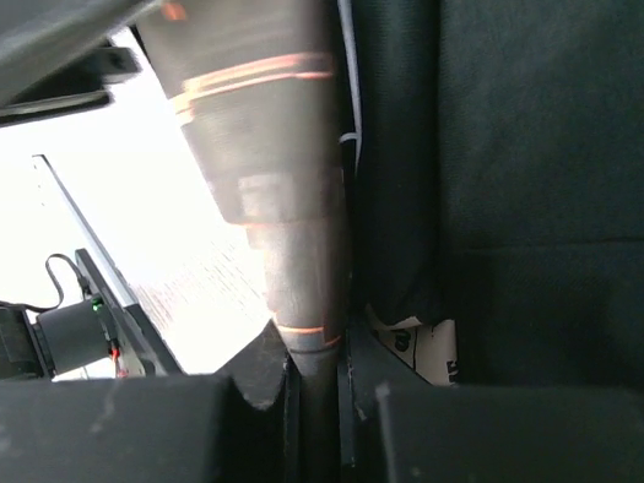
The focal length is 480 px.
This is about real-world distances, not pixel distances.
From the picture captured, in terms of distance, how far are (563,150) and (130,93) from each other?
262 mm

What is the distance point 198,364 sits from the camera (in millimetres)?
323

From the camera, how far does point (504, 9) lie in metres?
0.10

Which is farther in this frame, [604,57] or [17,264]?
[17,264]

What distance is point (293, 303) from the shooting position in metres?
0.09

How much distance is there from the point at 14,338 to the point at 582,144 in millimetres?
461

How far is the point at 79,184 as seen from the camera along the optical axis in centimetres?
47.2

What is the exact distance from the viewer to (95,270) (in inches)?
19.83

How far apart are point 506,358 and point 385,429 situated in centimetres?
8.9

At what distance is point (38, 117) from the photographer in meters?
0.12

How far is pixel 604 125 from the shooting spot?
0.293 feet

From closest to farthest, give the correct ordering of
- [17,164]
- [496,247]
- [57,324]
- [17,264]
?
1. [496,247]
2. [57,324]
3. [17,164]
4. [17,264]

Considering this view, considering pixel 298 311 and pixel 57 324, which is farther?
pixel 57 324

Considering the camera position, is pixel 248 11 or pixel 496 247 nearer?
pixel 248 11

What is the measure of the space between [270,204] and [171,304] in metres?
0.27

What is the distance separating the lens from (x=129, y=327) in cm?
44.5

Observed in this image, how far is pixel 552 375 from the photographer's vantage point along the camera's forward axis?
0.358ft

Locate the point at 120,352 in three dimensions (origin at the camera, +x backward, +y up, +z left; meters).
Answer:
(-0.475, -0.110, 0.199)

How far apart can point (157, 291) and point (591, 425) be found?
0.35 meters

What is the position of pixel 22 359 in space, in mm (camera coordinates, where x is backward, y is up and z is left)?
(-409, -101, 254)

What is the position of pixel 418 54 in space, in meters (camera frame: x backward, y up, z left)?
(-0.111, 0.043, -0.022)

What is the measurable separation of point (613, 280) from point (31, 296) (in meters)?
0.85

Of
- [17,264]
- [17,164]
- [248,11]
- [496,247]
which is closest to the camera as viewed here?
[248,11]
